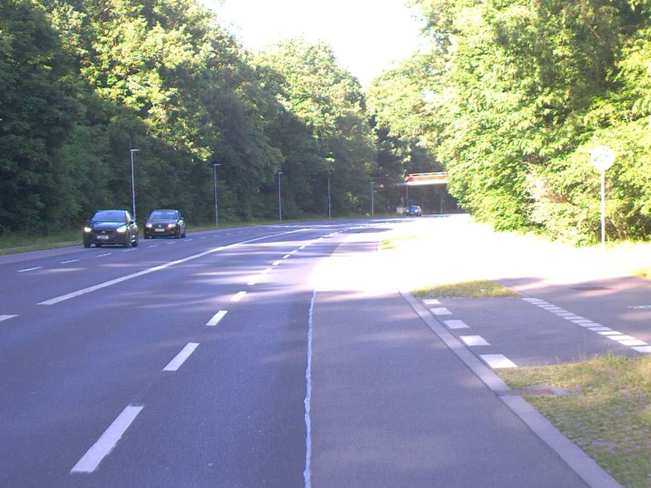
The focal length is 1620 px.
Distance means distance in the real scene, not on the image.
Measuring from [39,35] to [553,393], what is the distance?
6231 centimetres

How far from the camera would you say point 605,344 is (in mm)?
18041

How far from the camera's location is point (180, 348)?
57.2ft

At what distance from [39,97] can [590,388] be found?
62.8 m

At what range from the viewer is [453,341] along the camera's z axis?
18955 millimetres

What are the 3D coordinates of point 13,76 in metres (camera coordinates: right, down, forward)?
(-13.80, -7.36, 71.34)

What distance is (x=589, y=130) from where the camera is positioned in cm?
5091

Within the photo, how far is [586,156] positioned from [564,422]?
133ft

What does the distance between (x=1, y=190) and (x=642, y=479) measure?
212ft

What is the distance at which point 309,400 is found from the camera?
42.0 ft

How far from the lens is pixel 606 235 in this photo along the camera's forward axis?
166 ft

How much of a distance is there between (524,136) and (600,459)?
4600 centimetres

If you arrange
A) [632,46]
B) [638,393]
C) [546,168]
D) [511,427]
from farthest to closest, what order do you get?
[546,168]
[632,46]
[638,393]
[511,427]

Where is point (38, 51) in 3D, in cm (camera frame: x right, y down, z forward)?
(-1316, -879, 7409)

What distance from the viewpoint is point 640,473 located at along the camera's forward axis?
9558mm

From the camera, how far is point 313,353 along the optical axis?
16954 millimetres

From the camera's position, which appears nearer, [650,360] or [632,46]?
[650,360]

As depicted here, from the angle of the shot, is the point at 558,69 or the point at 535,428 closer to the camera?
the point at 535,428

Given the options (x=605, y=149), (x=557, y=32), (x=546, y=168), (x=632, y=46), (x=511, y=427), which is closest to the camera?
(x=511, y=427)

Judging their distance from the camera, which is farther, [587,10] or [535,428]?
[587,10]

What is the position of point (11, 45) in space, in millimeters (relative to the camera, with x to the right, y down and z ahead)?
(-13188, -8280, 67626)

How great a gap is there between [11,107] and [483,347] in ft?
177

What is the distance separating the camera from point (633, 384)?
1381 centimetres
